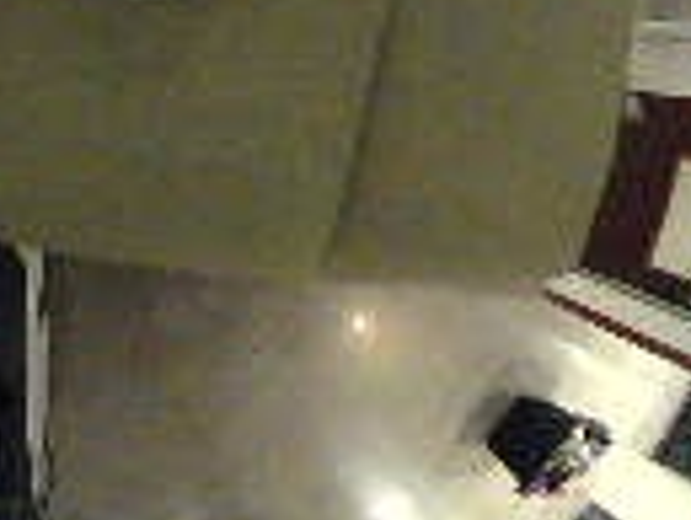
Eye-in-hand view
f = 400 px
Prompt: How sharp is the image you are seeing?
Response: It is blurry and low in resolution, so fine details are hard to make out.

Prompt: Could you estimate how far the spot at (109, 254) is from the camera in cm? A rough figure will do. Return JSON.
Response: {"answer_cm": 33}

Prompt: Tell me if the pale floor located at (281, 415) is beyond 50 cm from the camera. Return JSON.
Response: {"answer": true}

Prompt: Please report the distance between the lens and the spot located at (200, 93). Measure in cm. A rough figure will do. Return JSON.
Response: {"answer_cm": 30}

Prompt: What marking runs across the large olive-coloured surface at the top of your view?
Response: A thin dark line runs down it at a slight slant, dividing it into two sections.

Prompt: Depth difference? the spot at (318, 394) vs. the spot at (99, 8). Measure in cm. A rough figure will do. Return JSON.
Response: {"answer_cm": 99}

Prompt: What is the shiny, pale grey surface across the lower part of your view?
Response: A glossy floor

